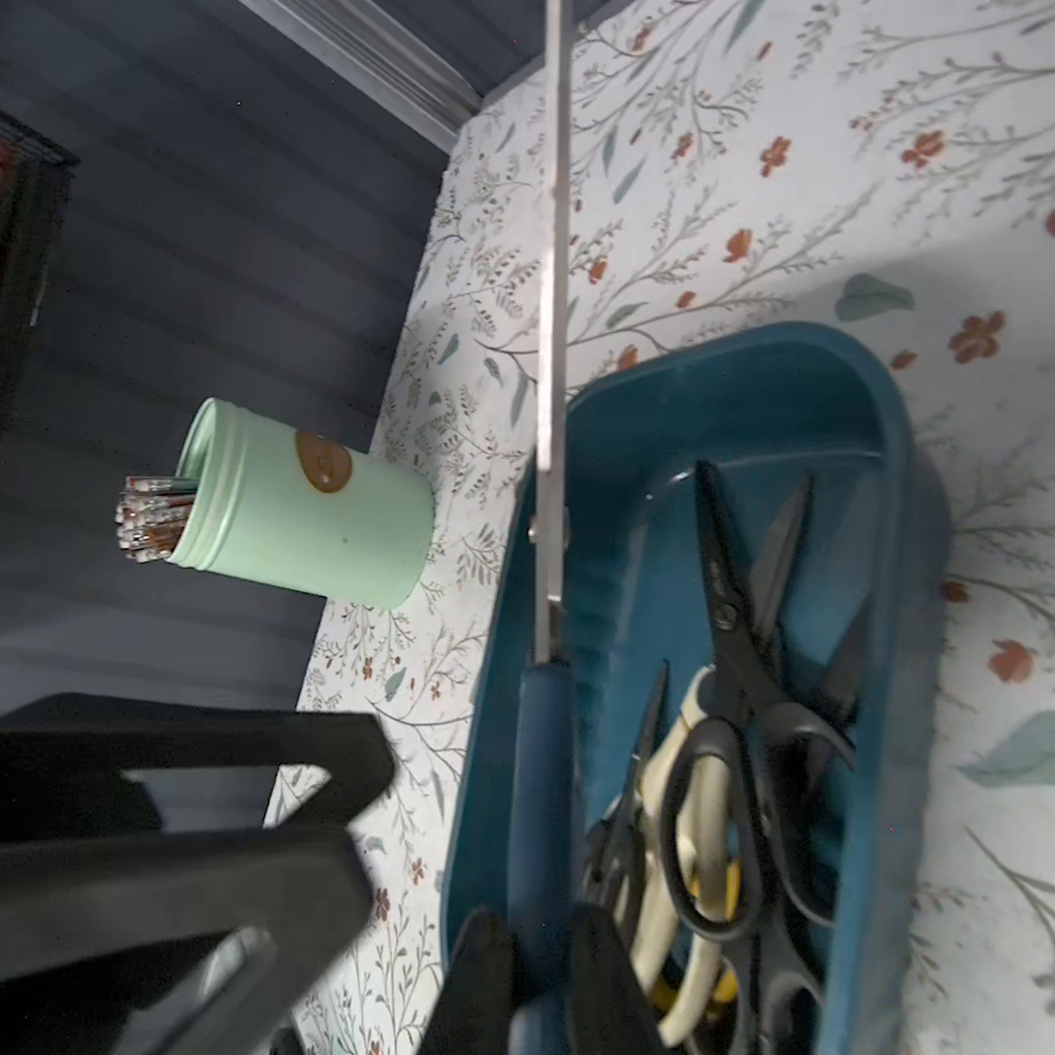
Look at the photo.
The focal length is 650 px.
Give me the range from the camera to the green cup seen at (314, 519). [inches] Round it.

Roughly 17 inches.

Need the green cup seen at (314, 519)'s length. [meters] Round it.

Roughly 0.15 meters.

